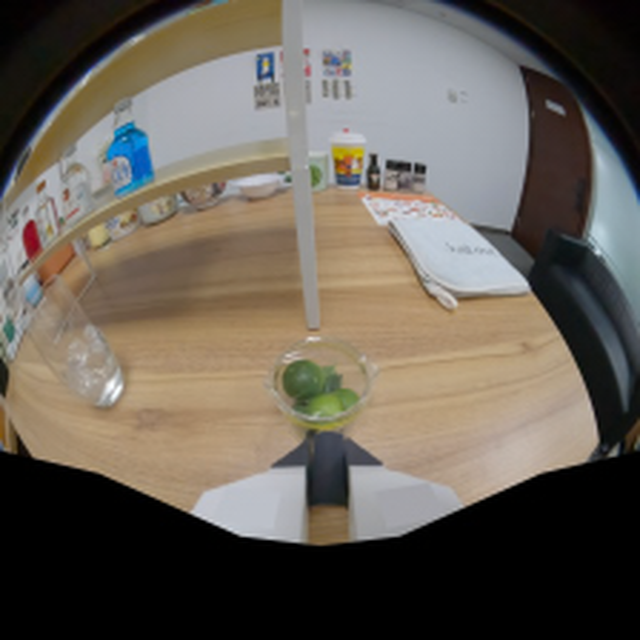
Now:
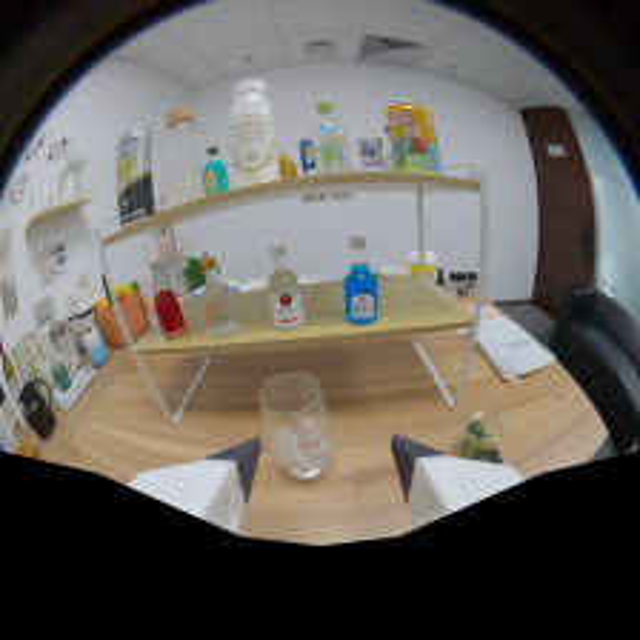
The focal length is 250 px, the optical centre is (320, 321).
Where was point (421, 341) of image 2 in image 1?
[312, 229]
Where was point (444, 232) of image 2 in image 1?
[415, 144]
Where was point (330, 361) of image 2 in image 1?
[188, 258]
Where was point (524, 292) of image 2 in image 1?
[503, 223]
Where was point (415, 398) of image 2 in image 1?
[262, 306]
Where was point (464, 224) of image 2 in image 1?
[439, 139]
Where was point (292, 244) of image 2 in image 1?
hidden
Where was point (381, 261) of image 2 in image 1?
hidden
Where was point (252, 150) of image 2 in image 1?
out of view
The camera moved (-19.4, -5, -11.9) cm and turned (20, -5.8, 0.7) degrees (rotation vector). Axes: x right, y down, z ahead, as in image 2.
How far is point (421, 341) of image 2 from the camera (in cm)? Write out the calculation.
In image 1: (312, 229)
Lens distortion: too large to triangulate
Depth by eye ≈ 53.2 cm
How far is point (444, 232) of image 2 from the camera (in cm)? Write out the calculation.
In image 1: (415, 144)
Lens distortion: too large to triangulate
Depth by eye ≈ 194.6 cm
